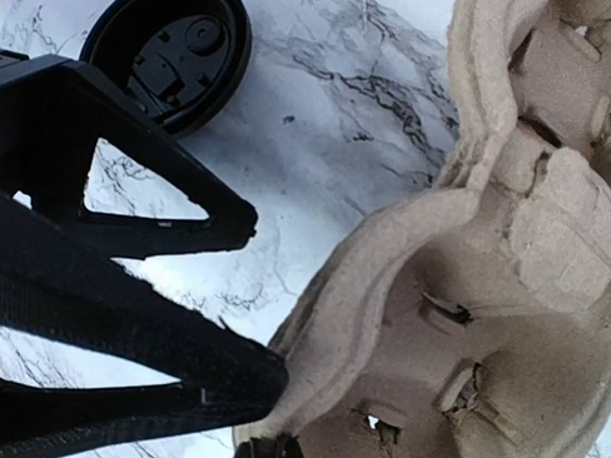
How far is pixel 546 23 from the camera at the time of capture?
13.3 cm

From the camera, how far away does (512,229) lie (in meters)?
0.097

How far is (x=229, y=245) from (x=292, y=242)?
1.51 inches

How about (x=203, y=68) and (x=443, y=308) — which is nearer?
(x=443, y=308)

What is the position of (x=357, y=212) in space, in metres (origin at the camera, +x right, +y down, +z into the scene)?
(0.020, -0.007, 0.168)

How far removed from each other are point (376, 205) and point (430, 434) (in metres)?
0.089

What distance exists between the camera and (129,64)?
0.193m

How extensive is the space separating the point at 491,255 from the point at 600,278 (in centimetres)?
3.2

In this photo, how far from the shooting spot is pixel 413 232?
3.37 inches

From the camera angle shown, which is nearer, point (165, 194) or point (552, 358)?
point (552, 358)

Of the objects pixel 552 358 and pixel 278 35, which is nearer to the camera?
pixel 552 358

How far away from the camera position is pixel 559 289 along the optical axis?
0.315ft

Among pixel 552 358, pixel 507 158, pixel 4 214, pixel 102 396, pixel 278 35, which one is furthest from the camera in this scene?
pixel 278 35

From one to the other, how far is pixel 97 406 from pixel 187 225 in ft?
0.243

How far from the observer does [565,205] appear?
0.299 feet

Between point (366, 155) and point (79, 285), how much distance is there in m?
0.134

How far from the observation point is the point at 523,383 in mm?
127

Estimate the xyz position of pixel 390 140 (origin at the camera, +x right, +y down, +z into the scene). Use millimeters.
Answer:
(34, -35, 167)

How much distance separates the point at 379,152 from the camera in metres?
0.168

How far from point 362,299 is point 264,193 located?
101mm

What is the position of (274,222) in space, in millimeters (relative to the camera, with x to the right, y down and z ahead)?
(-13, -3, 176)

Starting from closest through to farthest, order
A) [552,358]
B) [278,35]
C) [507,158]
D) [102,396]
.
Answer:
[102,396], [507,158], [552,358], [278,35]

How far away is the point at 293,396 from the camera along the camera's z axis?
0.085 metres
